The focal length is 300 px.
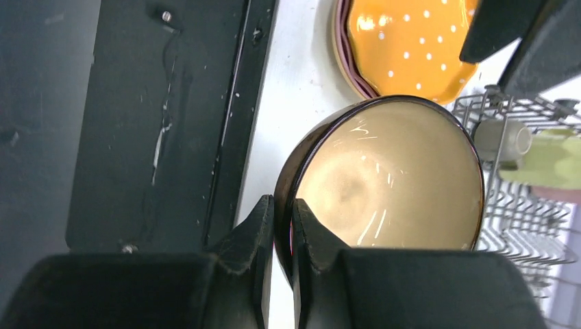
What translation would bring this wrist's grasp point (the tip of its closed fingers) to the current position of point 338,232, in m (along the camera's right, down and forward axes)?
(0.038, 0.030, 0.060)

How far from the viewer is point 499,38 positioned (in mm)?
180

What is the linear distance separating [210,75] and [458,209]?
265 millimetres

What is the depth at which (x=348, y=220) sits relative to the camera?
0.212 meters

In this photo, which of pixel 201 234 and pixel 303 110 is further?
pixel 303 110

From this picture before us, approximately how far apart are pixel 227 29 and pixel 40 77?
182 mm

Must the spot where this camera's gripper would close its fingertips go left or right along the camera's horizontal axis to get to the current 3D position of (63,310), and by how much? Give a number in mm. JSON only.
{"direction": "left", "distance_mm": 20}

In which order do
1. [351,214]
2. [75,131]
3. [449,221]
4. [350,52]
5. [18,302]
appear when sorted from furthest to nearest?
[350,52] → [75,131] → [351,214] → [449,221] → [18,302]

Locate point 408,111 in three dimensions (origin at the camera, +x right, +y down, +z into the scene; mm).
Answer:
(69, -30, 169)

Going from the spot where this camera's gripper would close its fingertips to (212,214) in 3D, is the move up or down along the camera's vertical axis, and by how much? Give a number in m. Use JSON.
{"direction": "down", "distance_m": 0.040}

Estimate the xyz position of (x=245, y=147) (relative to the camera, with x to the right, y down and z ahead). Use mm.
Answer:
(-50, -20, 347)

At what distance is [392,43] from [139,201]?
0.331 metres

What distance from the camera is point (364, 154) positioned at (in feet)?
0.668

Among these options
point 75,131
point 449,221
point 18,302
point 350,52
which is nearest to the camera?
point 18,302

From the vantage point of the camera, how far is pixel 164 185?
1.036ft

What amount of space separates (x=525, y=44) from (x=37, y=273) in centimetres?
15.8

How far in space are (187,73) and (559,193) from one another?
0.609 meters

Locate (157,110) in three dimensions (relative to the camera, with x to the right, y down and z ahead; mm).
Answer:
(-135, -55, 304)

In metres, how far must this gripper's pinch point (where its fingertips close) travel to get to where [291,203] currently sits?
0.018

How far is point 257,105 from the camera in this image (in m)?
0.345

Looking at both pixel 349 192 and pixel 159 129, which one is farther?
pixel 159 129

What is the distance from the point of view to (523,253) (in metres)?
0.564

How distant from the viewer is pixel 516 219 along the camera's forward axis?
0.538 m

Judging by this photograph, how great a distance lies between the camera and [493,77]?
18.91 inches

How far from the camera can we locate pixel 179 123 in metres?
0.314

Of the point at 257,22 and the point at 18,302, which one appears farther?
the point at 257,22

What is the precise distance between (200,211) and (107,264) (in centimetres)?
31.5
